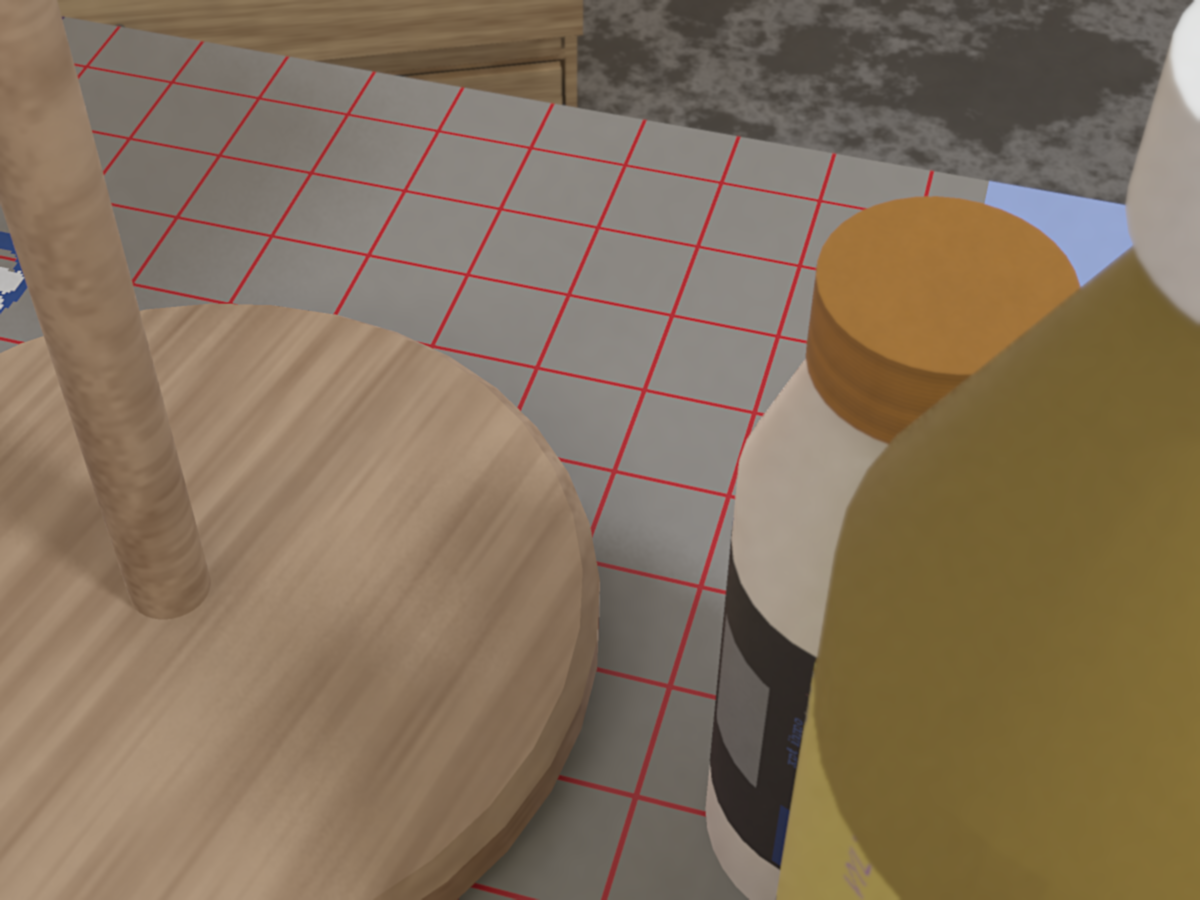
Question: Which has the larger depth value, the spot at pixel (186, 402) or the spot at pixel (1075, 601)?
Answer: the spot at pixel (186, 402)

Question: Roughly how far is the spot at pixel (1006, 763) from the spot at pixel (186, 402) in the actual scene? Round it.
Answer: 22 cm

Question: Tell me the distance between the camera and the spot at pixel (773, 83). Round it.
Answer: 182 cm

